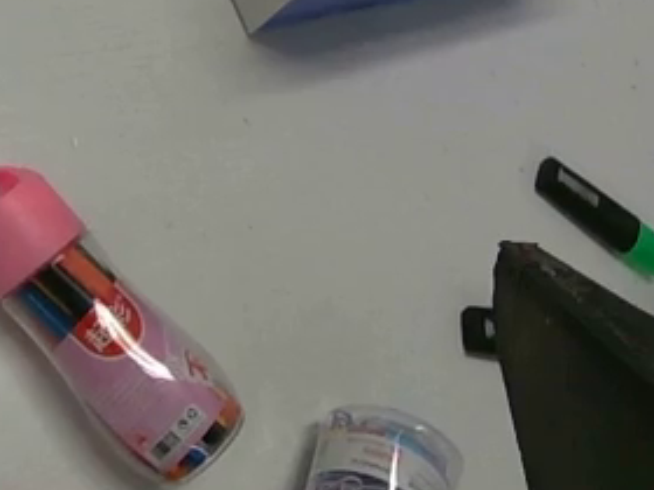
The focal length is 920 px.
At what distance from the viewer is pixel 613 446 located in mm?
102

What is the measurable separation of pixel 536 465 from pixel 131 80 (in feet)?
1.03

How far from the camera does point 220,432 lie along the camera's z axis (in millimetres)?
340

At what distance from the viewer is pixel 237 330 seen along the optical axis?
1.324 ft

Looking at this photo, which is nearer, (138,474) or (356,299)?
(138,474)

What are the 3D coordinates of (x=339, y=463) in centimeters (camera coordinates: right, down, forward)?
(0.5, 8.6, 37.5)

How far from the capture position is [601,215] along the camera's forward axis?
0.56m

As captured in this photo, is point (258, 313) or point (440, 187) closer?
point (258, 313)

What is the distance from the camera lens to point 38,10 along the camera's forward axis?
0.38 m

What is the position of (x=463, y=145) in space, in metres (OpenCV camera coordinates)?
(0.077, -0.057, 0.522)

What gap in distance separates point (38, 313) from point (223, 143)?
0.14m

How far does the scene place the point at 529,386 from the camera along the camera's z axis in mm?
133

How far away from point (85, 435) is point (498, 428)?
22.0cm

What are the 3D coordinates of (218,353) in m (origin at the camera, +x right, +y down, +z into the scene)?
(-0.047, 0.046, 0.396)

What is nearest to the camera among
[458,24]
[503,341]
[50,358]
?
[503,341]

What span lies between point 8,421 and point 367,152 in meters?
0.23

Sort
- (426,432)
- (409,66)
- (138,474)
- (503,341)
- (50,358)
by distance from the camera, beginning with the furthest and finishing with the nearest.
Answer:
(409,66), (426,432), (138,474), (50,358), (503,341)

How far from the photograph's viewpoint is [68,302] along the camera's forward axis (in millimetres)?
323

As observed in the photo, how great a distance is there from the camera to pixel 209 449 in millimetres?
336

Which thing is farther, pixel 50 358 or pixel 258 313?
pixel 258 313

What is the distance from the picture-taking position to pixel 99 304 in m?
0.33

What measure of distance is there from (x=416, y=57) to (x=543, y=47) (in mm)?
117
